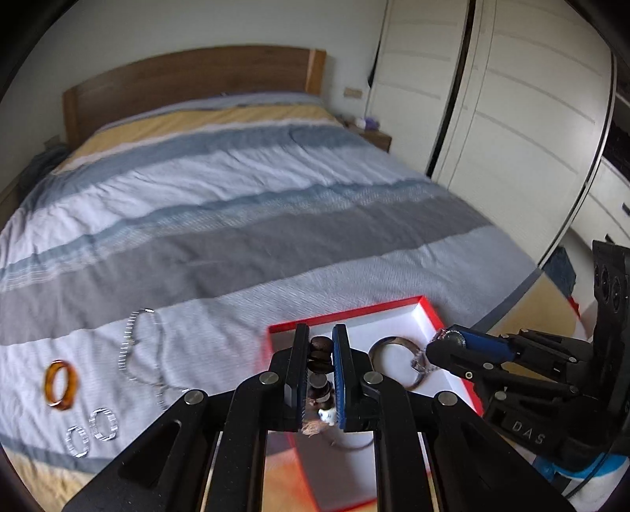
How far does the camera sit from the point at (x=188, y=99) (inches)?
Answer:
42.3 inches from the camera.
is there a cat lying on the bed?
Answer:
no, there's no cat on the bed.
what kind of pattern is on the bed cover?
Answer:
it has wide stripes in grey, blue, white and yellow.
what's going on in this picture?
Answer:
a black gripper is over a bed with some jewellery laid out on it, some of it in an open box, with wardrobe doors in the background.
